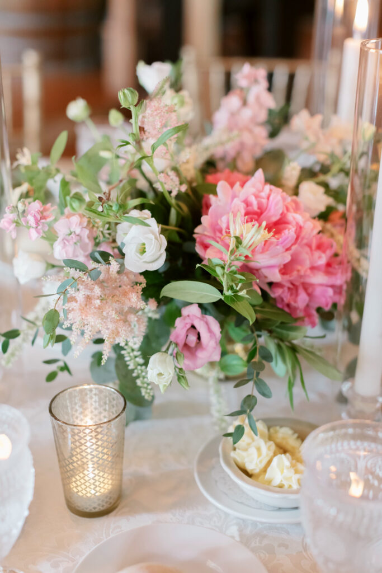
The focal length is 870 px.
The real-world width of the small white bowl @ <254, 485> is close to 7.9 centimeters.
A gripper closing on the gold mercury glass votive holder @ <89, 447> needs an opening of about 6.0 centimeters.
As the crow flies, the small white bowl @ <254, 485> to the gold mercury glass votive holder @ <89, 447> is 15.0 centimeters.
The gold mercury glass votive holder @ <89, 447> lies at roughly 76.4 centimeters from the camera.
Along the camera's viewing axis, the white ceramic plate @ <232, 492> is 80.0 centimeters out.
